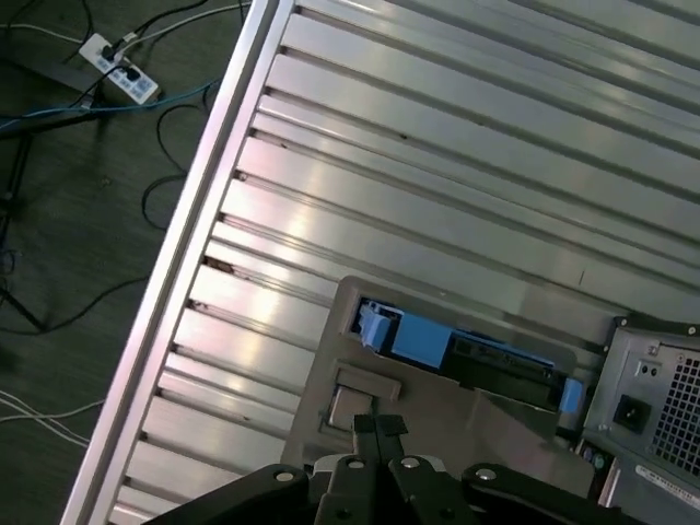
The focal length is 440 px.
Operator: Tell me the distance from the viewpoint to the spot at (116, 163).
Robot: ~120.6 centimetres
Operator: Which one's nearer, the spot at (689, 256) or the spot at (84, 328)?
Robot: the spot at (689, 256)
Operator: Work out how much farther the spot at (313, 237) lies from the camera than the spot at (520, 492) does.
Robot: ~27.9 centimetres
Operator: Can you tell how far the spot at (465, 392) is from the camera?
Robot: ~37.1 centimetres
Operator: what is distance of the spot at (209, 185) to the camera
Robot: ~38.7 centimetres
